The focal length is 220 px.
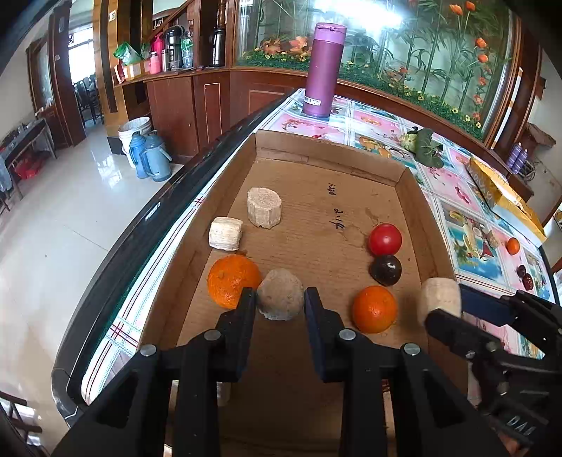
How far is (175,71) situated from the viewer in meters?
0.982

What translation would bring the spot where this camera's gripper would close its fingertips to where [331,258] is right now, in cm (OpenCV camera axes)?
(4.3, -1.6, 4.5)

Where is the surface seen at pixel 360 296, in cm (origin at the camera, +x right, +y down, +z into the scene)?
(5.4, 4.0, 13.4)

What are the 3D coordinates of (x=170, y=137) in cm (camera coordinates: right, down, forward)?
(-81.1, -73.3, 132.5)

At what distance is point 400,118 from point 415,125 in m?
0.051

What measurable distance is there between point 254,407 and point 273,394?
0.050 feet

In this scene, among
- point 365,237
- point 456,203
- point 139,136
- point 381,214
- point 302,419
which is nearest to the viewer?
point 302,419

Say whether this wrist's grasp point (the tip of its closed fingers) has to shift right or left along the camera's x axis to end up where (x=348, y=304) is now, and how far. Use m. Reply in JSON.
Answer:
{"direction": "right", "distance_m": 0.052}

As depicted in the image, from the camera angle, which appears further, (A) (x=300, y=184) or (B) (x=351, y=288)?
(A) (x=300, y=184)

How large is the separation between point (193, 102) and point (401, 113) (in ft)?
4.192

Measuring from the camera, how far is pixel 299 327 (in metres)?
0.137

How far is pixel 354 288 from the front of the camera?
0.522ft

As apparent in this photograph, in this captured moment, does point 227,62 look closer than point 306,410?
No

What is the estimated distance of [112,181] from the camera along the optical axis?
1.361 m

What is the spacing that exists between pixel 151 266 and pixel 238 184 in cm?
12.0

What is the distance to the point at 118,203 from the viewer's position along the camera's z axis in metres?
1.215

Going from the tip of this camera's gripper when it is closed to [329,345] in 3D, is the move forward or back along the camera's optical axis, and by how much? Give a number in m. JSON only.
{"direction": "back", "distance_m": 0.055}

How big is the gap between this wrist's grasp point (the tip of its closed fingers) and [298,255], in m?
0.051

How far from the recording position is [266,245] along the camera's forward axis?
179 mm

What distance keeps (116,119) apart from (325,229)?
2180 millimetres

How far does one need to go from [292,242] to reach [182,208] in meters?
0.116

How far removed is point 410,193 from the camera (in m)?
0.224

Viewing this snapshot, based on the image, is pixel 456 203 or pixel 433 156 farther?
pixel 433 156

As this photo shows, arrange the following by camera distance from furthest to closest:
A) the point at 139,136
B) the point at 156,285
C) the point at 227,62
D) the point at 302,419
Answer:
the point at 139,136 → the point at 227,62 → the point at 156,285 → the point at 302,419

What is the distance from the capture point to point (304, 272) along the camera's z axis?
0.544 ft

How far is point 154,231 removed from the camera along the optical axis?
0.593ft

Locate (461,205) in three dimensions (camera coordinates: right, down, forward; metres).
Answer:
(0.312, -0.054, 0.271)
